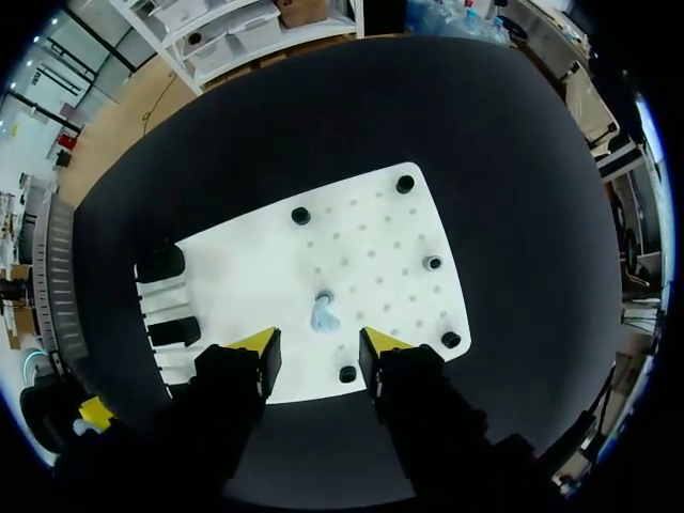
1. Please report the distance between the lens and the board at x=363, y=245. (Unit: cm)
15.8
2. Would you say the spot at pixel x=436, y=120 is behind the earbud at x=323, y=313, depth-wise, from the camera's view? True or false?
True.
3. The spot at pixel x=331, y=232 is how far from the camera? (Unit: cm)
16.2
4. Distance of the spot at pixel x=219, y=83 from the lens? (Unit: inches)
42.0
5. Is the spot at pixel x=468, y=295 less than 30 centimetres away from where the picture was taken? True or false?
True.
